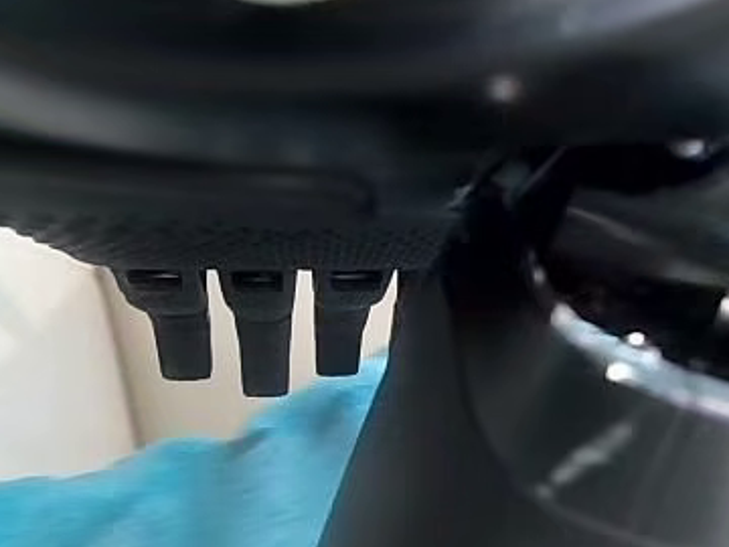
Distance of pixel (725, 495) from the lens? In m, please. Answer: ~0.061 m
distance from camera to pixel (355, 199)? In m, please. Answer: ~0.065 m
What depth would a depth sensor at the camera report for pixel (576, 258)? In m, please. Answer: ~0.069 m
What's the spatial distance between pixel (110, 260) and pixel (725, 495)? In m, please. Answer: ~0.080 m
Would pixel (713, 179) be farther from the viewpoint than pixel (110, 260)? Answer: no
Quick one: depth of pixel (118, 256)? In m, please. Answer: ~0.084 m
Estimate depth: pixel (675, 35). In m, please. Answer: ~0.053 m
